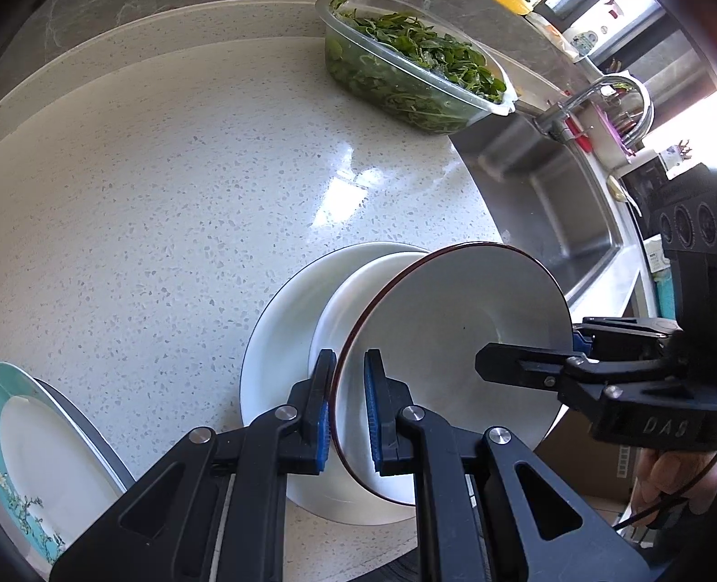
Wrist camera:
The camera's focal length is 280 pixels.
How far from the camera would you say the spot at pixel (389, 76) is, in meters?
Approximately 0.213m.
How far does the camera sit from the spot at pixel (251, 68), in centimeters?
Approximately 23.6cm.
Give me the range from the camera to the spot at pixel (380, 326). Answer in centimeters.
Approximately 11.4cm.
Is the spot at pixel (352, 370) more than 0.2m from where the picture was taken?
Nope.
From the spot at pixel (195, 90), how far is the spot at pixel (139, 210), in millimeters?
Approximately 160mm.
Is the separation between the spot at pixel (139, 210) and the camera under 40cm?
Yep.
